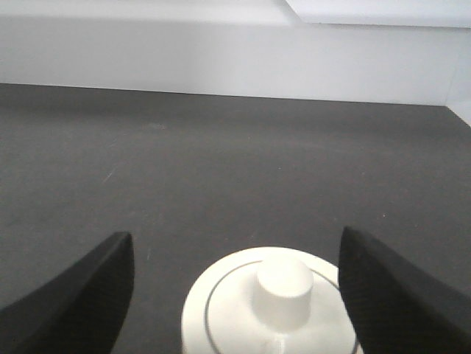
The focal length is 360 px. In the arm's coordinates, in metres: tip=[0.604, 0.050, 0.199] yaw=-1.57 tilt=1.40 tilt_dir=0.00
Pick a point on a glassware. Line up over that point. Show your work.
Glassware: at (272, 310)
Spot straight below the gripper: (230, 335)
Gap right in the image ≈ 0.015 m
Gap up in the image ≈ 0.003 m
Image right, in the arm's axes = (cos(yaw), sin(yaw)) = (cos(-1.57), sin(-1.57)) = (0.001, -1.000)
Image up, in the arm's axes = (-sin(yaw), cos(yaw)) = (1.000, 0.001)
Move = gap right × image right + gap up × image up = 0.015 × (0.001, -1.000) + 0.003 × (1.000, 0.001) = (0.003, -0.015) m
New position = tip + move = (0.604, 0.050) + (0.003, -0.015) = (0.607, 0.035) m
Distance to move = √(0.003² + (-0.015)²) = 0.015 m
Lined up before moving (within 0.02 m)? 0.015 < 0.02, so yes
